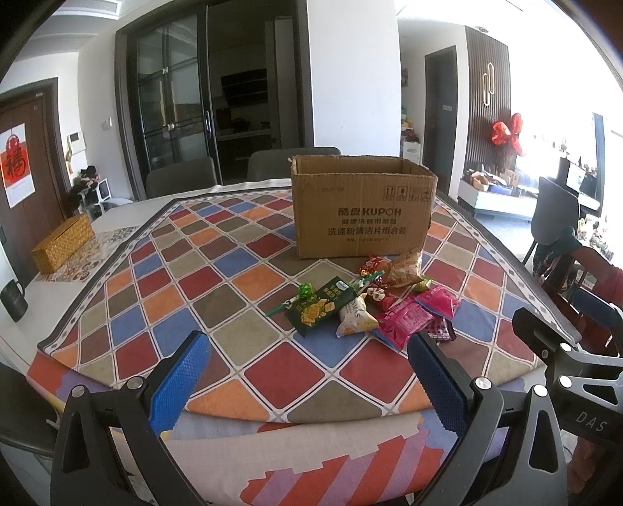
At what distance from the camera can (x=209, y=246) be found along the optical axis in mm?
470

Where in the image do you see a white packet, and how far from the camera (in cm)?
[356, 318], 26.9 cm

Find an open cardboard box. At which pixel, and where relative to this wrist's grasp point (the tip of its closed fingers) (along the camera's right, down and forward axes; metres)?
[361,206], offset (0.081, -0.123, 0.219)

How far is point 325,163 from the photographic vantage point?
0.44 meters

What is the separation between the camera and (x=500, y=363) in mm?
205

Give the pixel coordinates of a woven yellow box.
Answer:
[62,243]

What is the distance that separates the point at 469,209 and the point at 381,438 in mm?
2677

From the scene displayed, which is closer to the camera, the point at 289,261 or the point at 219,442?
the point at 219,442

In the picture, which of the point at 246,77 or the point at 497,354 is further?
the point at 246,77

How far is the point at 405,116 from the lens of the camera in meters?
3.38

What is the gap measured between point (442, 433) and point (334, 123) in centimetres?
161.0

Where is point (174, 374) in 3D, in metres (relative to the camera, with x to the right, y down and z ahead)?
(-0.049, 0.040, 0.071)

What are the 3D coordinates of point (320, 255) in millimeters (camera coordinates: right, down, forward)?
(20, -16, 405)

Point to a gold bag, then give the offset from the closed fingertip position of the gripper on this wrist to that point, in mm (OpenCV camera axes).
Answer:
(405, 270), offset (135, -27, 186)

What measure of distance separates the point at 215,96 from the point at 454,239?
384.9 centimetres

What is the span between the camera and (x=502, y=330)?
246 millimetres

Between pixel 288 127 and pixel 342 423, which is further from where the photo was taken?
pixel 288 127

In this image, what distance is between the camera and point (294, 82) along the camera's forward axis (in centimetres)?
129.3

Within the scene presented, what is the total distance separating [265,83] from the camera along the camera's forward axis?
2.70m

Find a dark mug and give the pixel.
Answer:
(14, 299)

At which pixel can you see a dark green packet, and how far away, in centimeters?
(321, 307), 29.0 centimeters

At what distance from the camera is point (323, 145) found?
1.45 m

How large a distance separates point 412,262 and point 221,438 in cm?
32.4
